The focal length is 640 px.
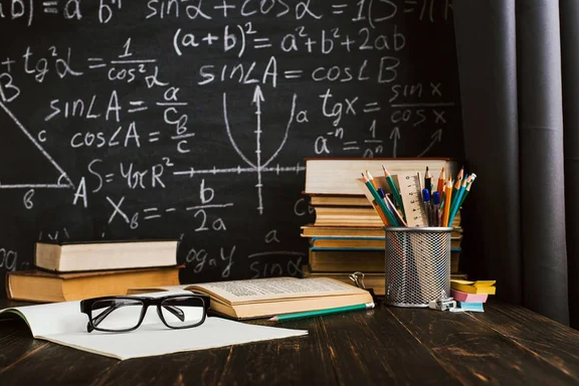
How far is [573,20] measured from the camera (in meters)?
1.21

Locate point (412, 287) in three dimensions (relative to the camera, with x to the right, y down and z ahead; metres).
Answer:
(0.22, 0.17, 1.15)

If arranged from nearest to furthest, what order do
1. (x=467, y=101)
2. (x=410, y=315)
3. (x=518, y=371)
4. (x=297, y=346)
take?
1. (x=518, y=371)
2. (x=297, y=346)
3. (x=410, y=315)
4. (x=467, y=101)

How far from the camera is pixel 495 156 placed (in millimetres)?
1327

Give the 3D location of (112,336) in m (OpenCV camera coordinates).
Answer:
(-0.23, 0.19, 0.85)

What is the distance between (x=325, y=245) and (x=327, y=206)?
0.27ft

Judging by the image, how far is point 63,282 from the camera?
4.17 ft

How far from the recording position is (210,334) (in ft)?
2.81

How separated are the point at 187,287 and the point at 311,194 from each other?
14.3 inches

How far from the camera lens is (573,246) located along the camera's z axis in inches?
47.7

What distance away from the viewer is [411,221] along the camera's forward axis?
3.84 ft

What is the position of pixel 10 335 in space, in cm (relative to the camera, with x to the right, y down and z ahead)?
(-39, 20, 89)

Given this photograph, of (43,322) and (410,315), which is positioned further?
(410,315)

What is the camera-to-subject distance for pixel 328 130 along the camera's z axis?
1.67 m

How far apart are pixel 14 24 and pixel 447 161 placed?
118 cm

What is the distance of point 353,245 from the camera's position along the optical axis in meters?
1.32

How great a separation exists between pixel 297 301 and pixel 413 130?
768mm

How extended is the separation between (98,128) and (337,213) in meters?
0.73

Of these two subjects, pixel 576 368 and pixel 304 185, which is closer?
pixel 576 368

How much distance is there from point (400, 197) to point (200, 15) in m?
0.82

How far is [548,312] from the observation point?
1184mm

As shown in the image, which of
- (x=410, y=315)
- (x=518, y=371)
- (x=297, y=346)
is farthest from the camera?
(x=410, y=315)

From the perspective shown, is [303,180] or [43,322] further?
[303,180]
